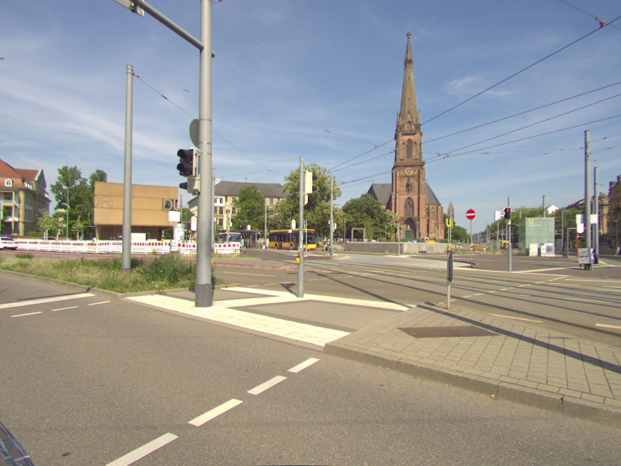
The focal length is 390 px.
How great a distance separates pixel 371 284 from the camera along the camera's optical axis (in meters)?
13.0

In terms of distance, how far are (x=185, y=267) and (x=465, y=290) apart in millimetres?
8711

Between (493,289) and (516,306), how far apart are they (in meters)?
3.75

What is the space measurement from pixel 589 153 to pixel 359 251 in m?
34.8

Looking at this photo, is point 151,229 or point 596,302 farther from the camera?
point 151,229

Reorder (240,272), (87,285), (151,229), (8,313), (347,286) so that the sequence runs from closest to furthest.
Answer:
(8,313) → (87,285) → (347,286) → (240,272) → (151,229)

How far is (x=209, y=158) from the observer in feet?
26.0

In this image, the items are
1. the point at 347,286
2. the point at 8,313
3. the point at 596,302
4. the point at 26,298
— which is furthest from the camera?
the point at 347,286

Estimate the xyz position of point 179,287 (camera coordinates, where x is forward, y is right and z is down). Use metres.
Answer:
(10.51, -3.59, 1.46)

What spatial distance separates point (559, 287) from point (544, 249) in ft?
112

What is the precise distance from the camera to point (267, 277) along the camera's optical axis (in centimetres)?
1550

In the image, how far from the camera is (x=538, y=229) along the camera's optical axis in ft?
143

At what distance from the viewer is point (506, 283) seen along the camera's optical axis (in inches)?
547

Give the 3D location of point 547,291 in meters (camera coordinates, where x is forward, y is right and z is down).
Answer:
(11.86, 7.08, 1.69)

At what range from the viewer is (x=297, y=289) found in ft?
39.0

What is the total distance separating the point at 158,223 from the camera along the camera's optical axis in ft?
151

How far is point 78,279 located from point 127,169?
3913 millimetres

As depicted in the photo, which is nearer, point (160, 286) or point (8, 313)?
point (8, 313)

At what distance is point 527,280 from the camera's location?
608 inches

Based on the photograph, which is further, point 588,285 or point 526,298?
point 588,285

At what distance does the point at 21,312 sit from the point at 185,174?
4002mm

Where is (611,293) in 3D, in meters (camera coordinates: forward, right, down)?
(11.49, 8.69, 1.70)

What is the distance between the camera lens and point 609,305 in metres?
9.05
